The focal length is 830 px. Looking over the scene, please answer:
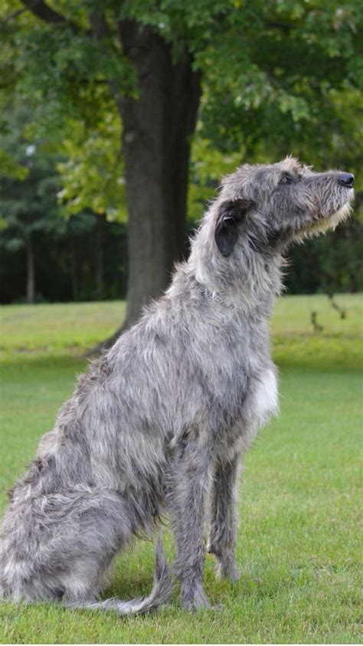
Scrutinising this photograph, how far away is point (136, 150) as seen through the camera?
59.5 feet

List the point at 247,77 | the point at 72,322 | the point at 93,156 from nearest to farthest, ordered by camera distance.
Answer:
the point at 247,77 → the point at 93,156 → the point at 72,322

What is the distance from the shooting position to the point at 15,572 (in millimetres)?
4996

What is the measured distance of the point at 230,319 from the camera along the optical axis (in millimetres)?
5191

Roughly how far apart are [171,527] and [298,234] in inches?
80.6

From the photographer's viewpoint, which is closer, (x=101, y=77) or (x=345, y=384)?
(x=345, y=384)

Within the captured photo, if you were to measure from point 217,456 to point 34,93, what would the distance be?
1205cm

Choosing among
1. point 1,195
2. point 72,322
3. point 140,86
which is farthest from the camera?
point 1,195

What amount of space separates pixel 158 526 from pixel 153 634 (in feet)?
2.86

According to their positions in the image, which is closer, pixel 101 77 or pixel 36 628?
pixel 36 628

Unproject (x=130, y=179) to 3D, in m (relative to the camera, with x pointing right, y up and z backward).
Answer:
(-1.13, 3.16, -18.31)

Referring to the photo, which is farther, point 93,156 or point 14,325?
point 14,325

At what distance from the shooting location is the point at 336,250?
20.3 m

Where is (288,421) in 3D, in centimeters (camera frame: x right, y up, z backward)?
(152, -140, -1177)

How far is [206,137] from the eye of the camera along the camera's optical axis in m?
17.3

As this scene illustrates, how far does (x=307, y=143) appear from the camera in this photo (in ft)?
56.2

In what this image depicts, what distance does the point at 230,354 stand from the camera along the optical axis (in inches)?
202

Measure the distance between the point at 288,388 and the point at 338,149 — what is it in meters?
6.28

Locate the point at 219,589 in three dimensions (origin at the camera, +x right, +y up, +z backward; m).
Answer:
(0.26, -1.80, -5.59)

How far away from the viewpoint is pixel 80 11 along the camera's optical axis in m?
17.4

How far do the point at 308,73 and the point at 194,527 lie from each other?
42.8ft

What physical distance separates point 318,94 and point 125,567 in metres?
13.3

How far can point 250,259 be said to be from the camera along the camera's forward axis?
5.26 m
